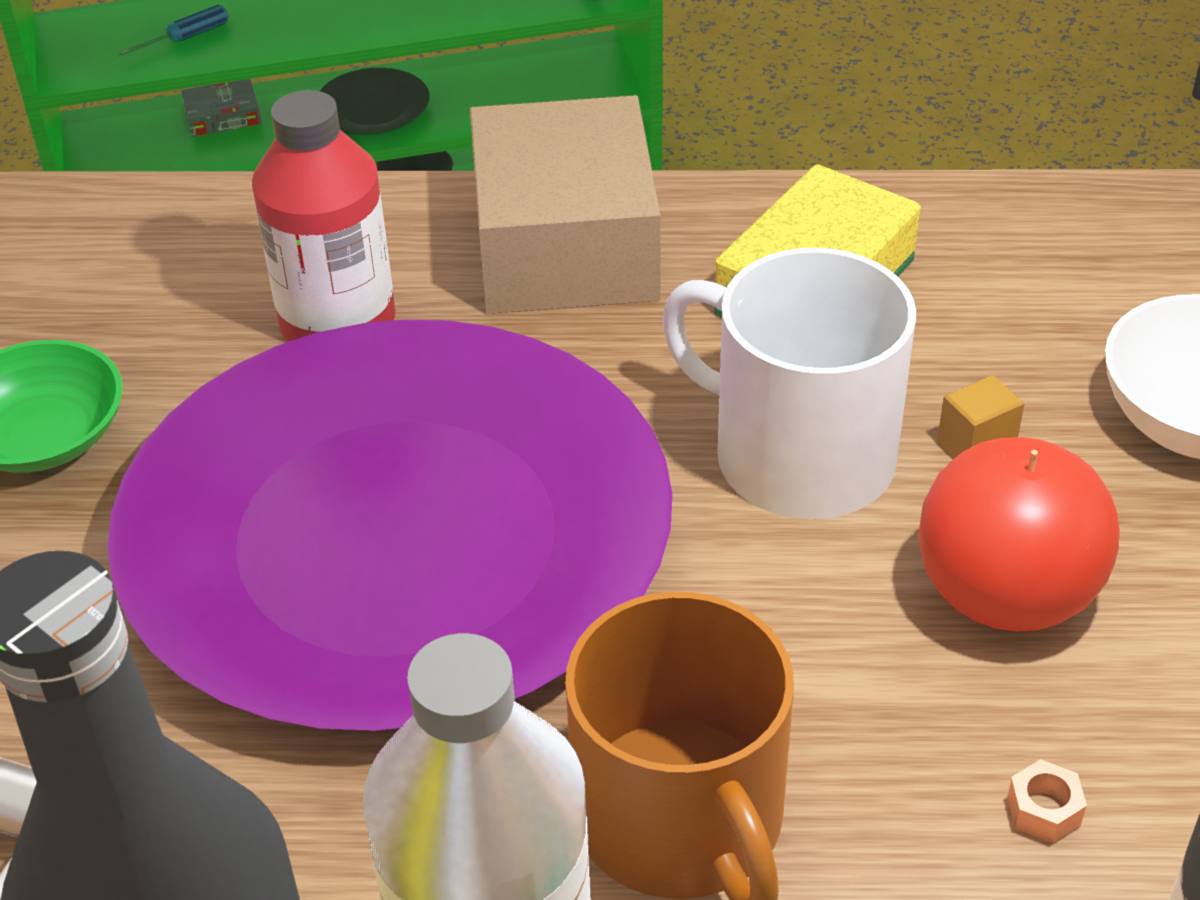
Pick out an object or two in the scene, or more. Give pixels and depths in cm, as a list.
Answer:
- block (978, 415): 83.4 cm
- mug (682, 712): 74.5 cm

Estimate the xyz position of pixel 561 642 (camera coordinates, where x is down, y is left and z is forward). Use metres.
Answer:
(0.079, 0.016, 0.764)

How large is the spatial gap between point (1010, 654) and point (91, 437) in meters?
0.42

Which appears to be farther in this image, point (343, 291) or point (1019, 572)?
point (343, 291)

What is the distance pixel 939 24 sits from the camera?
2662 millimetres

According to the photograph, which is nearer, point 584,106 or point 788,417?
point 788,417

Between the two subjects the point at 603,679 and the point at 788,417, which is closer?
the point at 603,679

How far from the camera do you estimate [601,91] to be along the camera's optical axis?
2.29 m

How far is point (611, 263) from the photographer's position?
92.3 cm

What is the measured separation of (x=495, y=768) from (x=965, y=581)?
10.92 inches

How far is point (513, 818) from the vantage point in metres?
0.55

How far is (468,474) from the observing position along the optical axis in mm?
853

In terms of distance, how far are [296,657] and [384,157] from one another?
151.4cm

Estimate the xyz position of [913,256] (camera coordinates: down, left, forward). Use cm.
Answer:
(-10.0, -16.2, 95.9)

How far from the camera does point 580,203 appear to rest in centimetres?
91.2

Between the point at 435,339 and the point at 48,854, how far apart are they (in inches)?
18.63

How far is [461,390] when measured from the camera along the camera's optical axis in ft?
2.90

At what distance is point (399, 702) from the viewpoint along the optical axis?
2.441 feet
